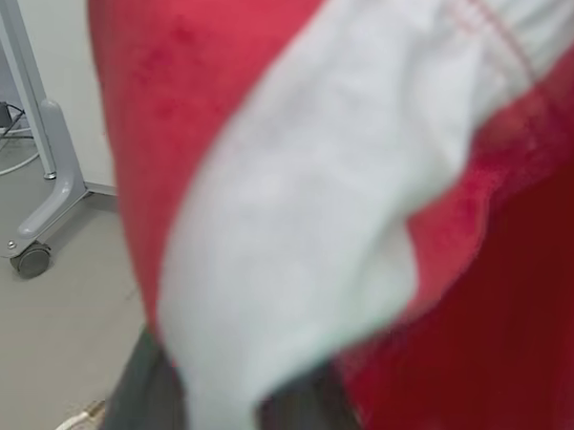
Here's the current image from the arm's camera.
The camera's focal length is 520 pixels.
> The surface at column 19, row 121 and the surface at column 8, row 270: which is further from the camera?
the surface at column 19, row 121
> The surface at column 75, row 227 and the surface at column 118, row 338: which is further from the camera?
the surface at column 75, row 227
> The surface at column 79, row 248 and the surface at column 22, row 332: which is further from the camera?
the surface at column 79, row 248
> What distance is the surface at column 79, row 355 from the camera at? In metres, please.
0.699 m
